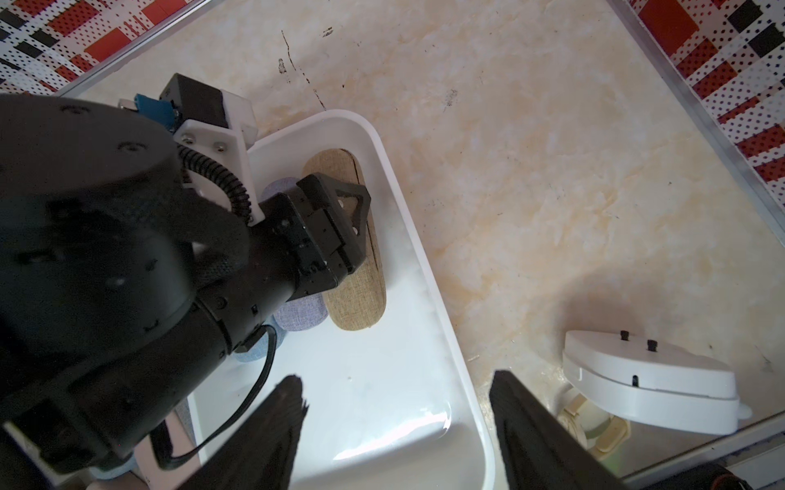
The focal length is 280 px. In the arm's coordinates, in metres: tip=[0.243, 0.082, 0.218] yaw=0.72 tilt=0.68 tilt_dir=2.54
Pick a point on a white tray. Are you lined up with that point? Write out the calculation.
White tray: at (393, 426)
Going straight down, the gripper lands at: (432, 332)
Offset right in the picture ≈ -0.041 m
Offset up in the picture ≈ -0.089 m
Picture right, in the arm's axes = (cos(yaw), sin(yaw)) = (cos(0.72), sin(0.72)) = (0.752, 0.659)
Picture up, in the arm's axes = (-sin(yaw), cos(yaw)) = (-0.659, 0.752)
Move = offset right · picture right + offset up · picture up = -0.041 · (0.752, 0.659) + (-0.089) · (-0.659, 0.752) = (0.028, -0.094) m
Goal = tip + move = (0.243, 0.082) + (0.028, -0.094) = (0.271, -0.012) m
Distance to move = √(0.028² + (-0.094)²) = 0.098 m
Lined up (within 0.02 m)? 0.098 ≥ 0.02, so no
